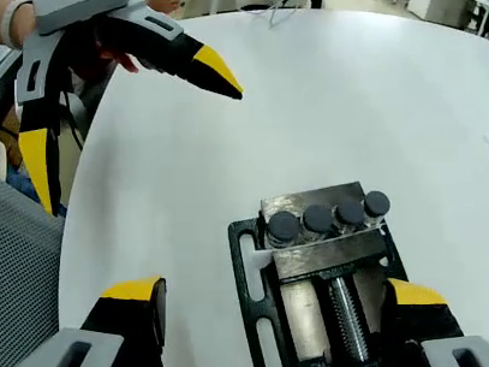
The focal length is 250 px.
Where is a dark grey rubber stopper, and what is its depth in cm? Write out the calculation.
Pixel: (282, 224)
Edges: (268, 226), (298, 226)
Size in the image = 298 − 268 = 30 px
Physical size ≈ 1.8 cm
Distance = focal length × physical size ÷ size in the image = 250 × 1.8 ÷ 30 = 15.0 cm
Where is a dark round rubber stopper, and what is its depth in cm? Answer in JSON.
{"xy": [376, 200], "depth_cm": 15.9}
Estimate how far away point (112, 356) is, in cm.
6.4
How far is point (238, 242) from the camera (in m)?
0.203
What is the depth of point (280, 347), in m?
0.151
